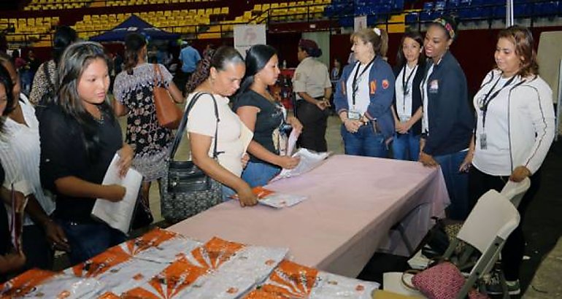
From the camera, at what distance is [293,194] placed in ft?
8.02

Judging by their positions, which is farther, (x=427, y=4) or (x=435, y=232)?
(x=427, y=4)

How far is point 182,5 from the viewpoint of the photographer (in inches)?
800

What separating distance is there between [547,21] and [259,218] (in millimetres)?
10003

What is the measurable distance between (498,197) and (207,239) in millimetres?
1191

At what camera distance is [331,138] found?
7402 mm

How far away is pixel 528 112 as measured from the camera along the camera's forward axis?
8.14 feet

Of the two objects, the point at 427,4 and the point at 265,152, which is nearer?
the point at 265,152

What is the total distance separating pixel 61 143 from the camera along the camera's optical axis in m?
1.82

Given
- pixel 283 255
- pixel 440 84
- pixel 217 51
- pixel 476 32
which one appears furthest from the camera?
pixel 476 32

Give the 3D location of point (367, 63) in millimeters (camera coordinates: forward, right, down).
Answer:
(3623, 599, -594)

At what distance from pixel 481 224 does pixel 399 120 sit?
1699mm

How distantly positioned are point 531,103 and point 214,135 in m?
1.48

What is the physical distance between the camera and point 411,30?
12.7ft

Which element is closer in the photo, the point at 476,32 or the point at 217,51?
the point at 217,51

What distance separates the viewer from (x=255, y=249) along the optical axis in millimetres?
1565

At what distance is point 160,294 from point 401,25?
467 inches

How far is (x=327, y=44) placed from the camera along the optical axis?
12539mm

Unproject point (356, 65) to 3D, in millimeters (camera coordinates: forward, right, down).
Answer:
(3725, 538, -600)

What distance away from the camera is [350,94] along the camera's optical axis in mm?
3711

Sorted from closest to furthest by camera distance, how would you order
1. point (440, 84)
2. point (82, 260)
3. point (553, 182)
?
point (82, 260) → point (440, 84) → point (553, 182)

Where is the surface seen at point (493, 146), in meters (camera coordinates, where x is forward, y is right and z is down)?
(2.65, 1.08, -0.02)

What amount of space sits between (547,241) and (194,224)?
2676 mm
